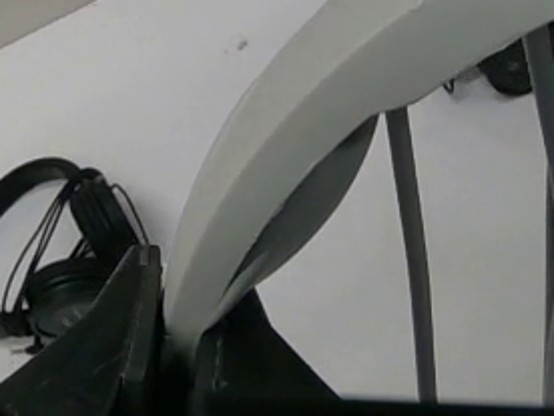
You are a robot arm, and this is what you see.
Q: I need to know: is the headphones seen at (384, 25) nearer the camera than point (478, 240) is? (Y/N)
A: Y.
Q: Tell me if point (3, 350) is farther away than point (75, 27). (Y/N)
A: N.
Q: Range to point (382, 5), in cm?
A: 8 cm.
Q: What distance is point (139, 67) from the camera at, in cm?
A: 70 cm.
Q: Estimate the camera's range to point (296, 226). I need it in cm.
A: 10 cm.
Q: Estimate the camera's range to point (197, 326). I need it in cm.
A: 10 cm.
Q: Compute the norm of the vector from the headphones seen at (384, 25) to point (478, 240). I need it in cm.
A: 49 cm.
